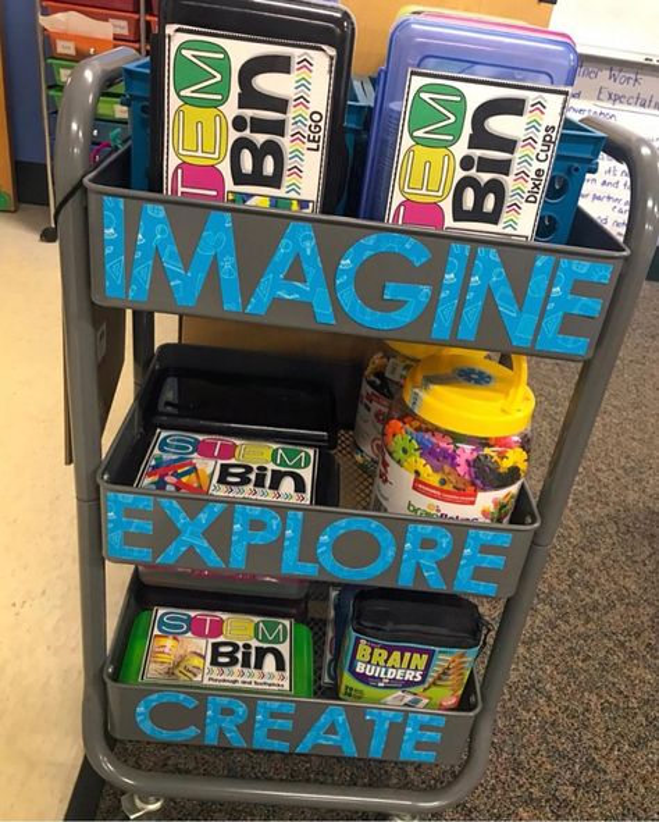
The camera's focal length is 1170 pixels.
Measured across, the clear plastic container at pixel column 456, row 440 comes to 131 mm.
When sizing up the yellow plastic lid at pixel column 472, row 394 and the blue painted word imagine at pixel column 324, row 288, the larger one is the blue painted word imagine.
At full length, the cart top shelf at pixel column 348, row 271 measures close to 403 mm.
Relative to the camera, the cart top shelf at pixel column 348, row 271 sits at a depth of 914 mm.
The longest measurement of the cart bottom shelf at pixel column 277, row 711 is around 353 mm.
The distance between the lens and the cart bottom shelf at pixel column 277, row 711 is 1116 mm.
